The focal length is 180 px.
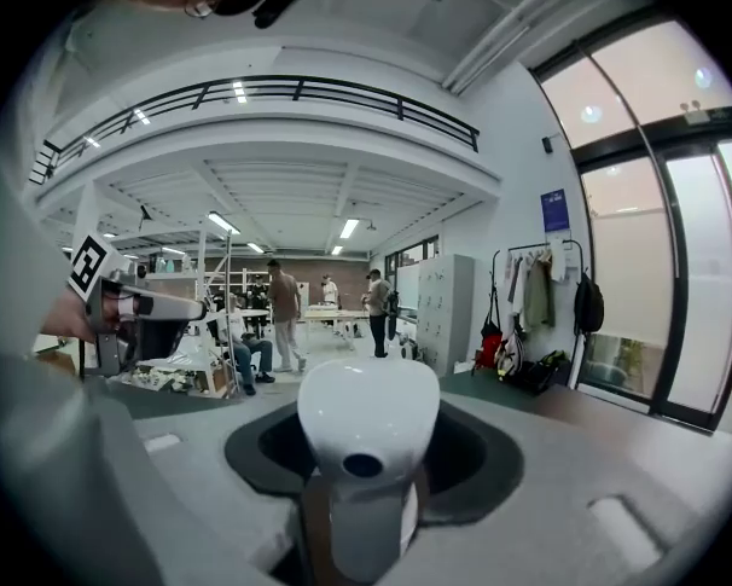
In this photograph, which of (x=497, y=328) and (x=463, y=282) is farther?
(x=463, y=282)

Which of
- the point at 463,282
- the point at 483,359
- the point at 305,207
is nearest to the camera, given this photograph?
the point at 483,359

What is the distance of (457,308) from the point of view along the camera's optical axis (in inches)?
93.34

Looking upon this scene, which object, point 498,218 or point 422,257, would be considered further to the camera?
point 422,257

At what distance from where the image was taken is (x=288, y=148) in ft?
4.514

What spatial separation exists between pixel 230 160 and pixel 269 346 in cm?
240.1

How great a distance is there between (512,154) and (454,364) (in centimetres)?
302.2

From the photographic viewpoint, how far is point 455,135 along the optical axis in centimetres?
196.1

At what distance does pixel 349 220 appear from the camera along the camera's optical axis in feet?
9.965

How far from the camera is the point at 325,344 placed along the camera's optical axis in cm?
404.7

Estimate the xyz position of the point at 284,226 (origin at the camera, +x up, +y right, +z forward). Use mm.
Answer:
(1626, -1995, 4175)

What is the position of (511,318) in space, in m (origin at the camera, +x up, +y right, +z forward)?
(-0.257, 1.519, 1.584)

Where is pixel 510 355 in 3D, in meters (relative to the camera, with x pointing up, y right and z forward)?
(-0.621, 1.435, 1.464)

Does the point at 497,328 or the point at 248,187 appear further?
the point at 248,187

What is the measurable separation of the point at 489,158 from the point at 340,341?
15.053 ft

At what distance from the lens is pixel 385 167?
1.704m

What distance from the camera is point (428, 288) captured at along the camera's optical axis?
2.862m

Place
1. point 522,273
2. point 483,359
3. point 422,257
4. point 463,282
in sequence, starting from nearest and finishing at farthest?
point 522,273 → point 483,359 → point 463,282 → point 422,257

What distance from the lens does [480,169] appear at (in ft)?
5.992

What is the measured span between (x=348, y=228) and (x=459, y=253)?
208.8 centimetres

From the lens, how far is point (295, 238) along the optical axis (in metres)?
5.157

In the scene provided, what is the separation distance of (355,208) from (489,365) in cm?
328.8

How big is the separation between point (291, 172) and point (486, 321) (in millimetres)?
3128
